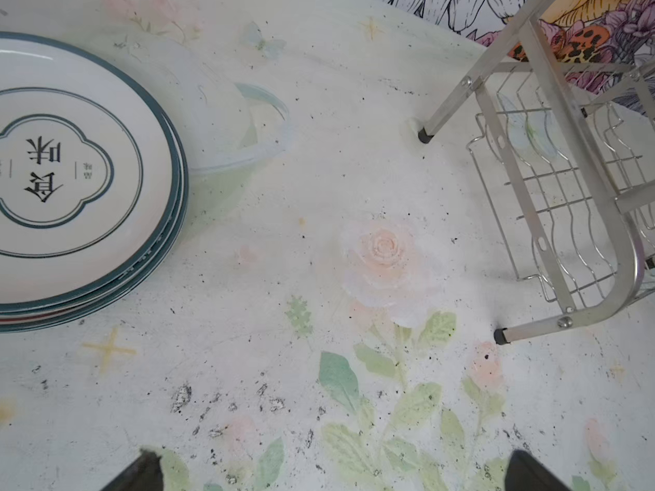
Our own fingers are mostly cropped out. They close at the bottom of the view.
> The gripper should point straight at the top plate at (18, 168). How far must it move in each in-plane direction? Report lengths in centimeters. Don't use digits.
Left by twenty centimetres / up by four centimetres.
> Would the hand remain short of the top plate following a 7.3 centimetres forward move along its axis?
Yes.
